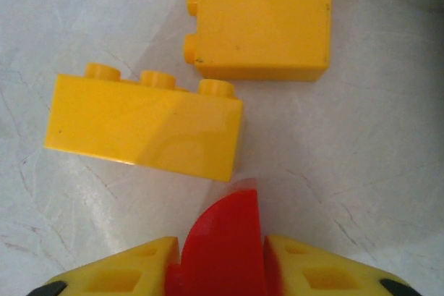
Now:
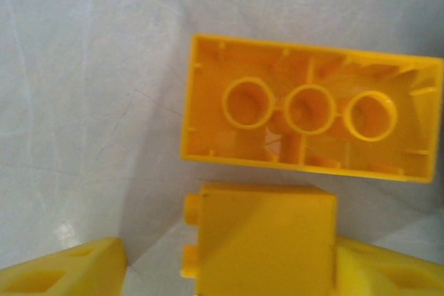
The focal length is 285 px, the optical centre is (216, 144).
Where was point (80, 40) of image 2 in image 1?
out of view
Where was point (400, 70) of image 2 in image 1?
out of view
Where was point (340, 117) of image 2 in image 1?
out of view
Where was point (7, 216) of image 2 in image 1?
[29, 30]
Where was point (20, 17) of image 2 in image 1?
out of view
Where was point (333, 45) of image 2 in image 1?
out of view
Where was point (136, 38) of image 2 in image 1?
out of view
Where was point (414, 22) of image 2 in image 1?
out of view
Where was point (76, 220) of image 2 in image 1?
[86, 31]
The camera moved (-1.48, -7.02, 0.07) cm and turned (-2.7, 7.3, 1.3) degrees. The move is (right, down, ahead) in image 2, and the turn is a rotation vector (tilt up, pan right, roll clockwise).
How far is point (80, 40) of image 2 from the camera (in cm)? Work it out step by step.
In image 1: out of view, so can't triangulate
Estimated depth ≈ 9.3 cm
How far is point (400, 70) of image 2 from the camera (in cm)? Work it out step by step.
In image 1: out of view, so can't triangulate
Estimated depth ≈ 7.3 cm
